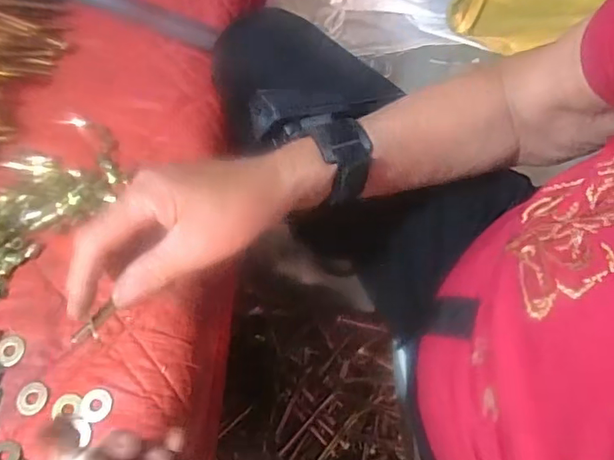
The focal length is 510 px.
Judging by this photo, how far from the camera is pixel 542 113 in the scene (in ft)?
1.10

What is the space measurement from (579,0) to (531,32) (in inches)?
5.33

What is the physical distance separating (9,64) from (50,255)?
214 millimetres

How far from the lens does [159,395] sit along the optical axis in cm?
37.6

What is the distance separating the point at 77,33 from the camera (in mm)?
524

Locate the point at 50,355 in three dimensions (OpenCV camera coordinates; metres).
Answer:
(-0.193, 0.093, 0.386)

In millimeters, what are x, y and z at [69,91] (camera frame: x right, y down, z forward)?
(-238, -139, 498)

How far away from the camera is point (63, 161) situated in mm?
459

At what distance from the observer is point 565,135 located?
34.9 cm

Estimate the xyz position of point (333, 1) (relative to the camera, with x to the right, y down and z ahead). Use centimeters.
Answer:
(6.0, -52.4, 113.9)

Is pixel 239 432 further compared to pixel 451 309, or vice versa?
pixel 239 432

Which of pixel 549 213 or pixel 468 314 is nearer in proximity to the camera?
pixel 549 213

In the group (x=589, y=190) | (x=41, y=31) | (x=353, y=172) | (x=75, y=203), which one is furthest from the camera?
(x=41, y=31)

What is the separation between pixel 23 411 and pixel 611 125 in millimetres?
444

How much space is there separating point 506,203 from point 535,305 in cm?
21.8

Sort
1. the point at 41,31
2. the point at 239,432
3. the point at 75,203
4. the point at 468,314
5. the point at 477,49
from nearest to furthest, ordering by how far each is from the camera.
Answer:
the point at 468,314 → the point at 75,203 → the point at 41,31 → the point at 239,432 → the point at 477,49

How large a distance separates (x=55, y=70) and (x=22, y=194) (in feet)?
0.49

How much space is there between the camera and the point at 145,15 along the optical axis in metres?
0.50

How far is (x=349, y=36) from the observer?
44.35 inches

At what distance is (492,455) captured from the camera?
0.33m

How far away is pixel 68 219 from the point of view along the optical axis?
1.418 ft

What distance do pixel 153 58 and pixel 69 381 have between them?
312 millimetres

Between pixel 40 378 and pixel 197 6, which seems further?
pixel 197 6
